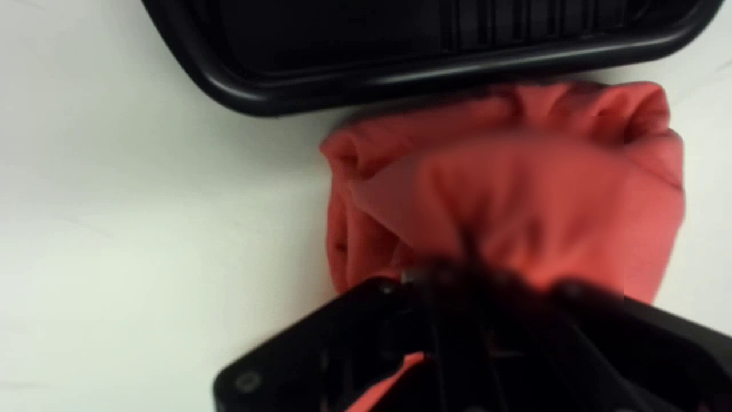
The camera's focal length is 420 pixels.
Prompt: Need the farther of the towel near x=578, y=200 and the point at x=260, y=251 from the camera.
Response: The farther one is the point at x=260, y=251.

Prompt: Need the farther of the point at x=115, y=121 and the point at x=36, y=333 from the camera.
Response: The farther one is the point at x=36, y=333.

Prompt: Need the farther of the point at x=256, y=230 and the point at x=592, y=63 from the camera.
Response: The farther one is the point at x=256, y=230.

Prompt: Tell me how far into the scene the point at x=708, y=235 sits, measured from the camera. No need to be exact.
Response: Maybe 0.26 meters.

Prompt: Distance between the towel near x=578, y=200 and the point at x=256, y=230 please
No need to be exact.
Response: ~0.15 meters

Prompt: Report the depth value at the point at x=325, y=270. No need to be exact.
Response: Around 0.24 meters.

